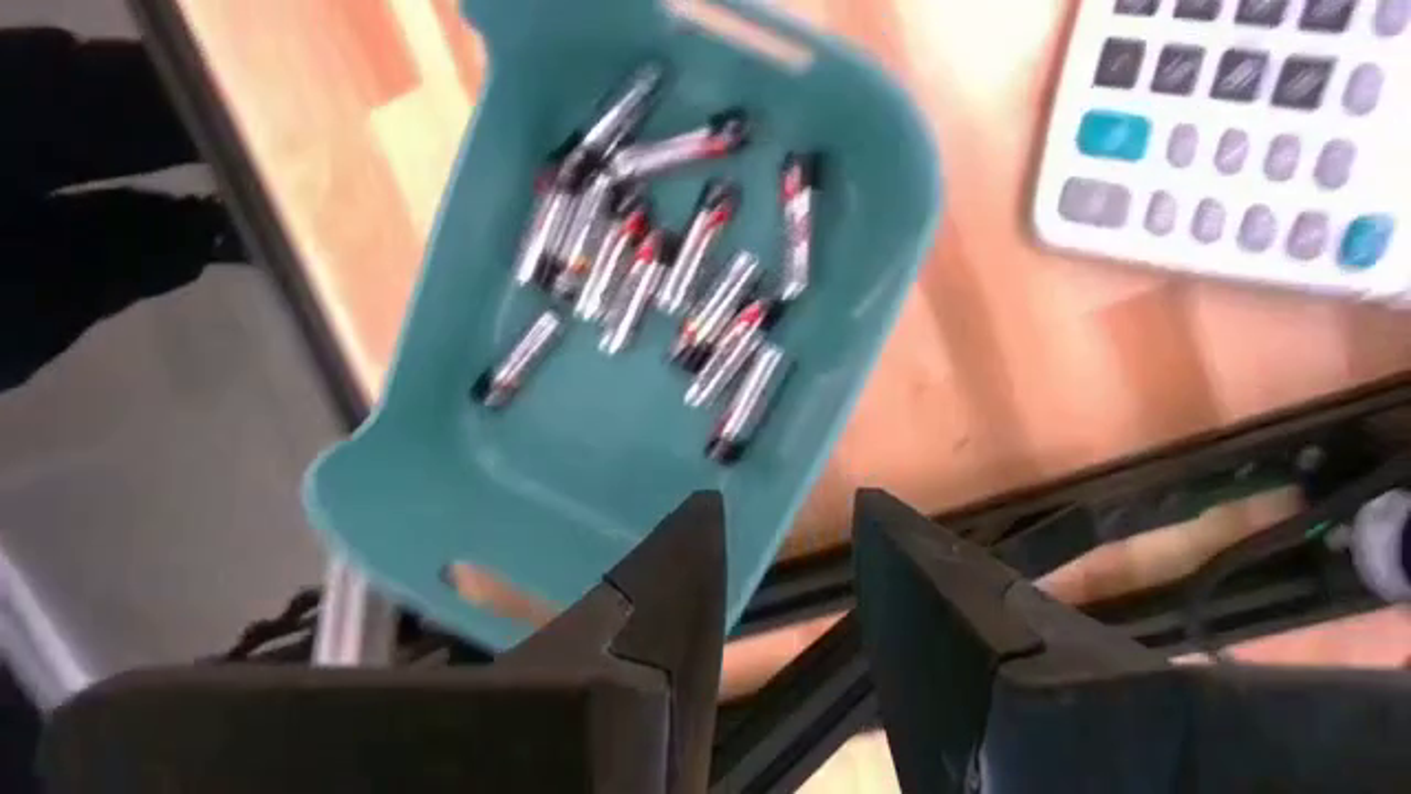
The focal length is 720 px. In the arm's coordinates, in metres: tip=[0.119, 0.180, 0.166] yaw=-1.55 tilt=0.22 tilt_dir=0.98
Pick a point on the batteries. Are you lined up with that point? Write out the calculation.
Batteries: pixel (660, 252)
Spot straight below the gripper: (824, 348)
Offset right in the image ≈ -0.062 m
Offset up in the image ≈ 0.035 m
Image right, in the arm's axes = (cos(yaw), sin(yaw)) = (cos(-1.55), sin(-1.55)) = (0.021, -1.000)
Image up, in the arm's axes = (-sin(yaw), cos(yaw)) = (1.000, 0.021)
Move = offset right * image right + offset up * image up = -0.062 * (0.021, -1.000) + 0.035 * (1.000, 0.021) = (0.034, 0.063) m
Target = tip + move = (0.119, 0.180) + (0.034, 0.063) = (0.153, 0.243) m
Length of the move = sqrt(0.034^2 + 0.063^2) = 0.072 m
Lined up (within 0.02 m)? 0.072 >= 0.02, so no
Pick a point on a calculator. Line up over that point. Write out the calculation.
Calculator: pixel (1235, 133)
Spot straight below the gripper: (824, 348)
Offset right in the image ≈ 0.128 m
Offset up in the image ≈ 0.074 m
Image right, in the arm's axes = (cos(yaw), sin(yaw)) = (cos(-1.55), sin(-1.55)) = (0.021, -1.000)
Image up, in the arm's axes = (-sin(yaw), cos(yaw)) = (1.000, 0.021)
Move = offset right * image right + offset up * image up = 0.128 * (0.021, -1.000) + 0.074 * (1.000, 0.021) = (0.077, -0.126) m
Target = tip + move = (0.119, 0.180) + (0.077, -0.126) = (0.196, 0.054) m
Length of the move = sqrt(0.077^2 + (-0.126)^2) = 0.148 m
Lined up before moving (within 0.02 m)? 0.148 >= 0.02, so no
